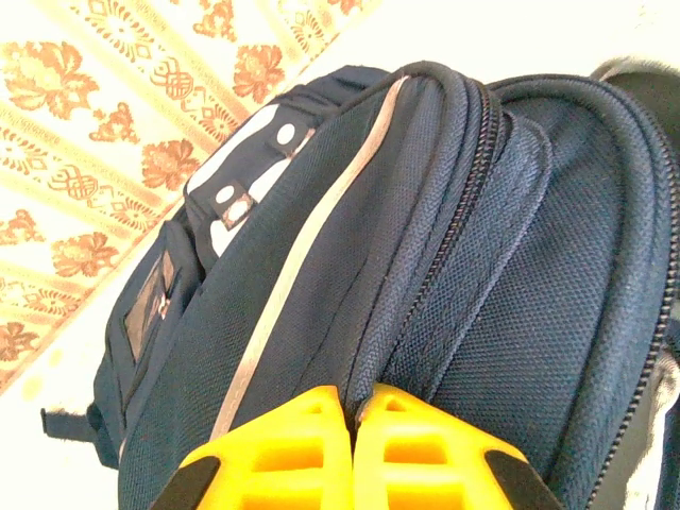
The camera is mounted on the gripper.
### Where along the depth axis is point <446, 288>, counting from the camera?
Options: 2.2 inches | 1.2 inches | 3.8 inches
3.8 inches

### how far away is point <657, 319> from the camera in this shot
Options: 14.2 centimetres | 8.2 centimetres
8.2 centimetres

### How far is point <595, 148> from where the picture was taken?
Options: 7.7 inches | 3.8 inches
3.8 inches

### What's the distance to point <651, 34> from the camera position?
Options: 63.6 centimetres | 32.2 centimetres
32.2 centimetres

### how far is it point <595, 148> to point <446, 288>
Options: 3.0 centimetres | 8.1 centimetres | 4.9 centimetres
4.9 centimetres

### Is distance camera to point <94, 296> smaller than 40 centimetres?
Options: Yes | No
No

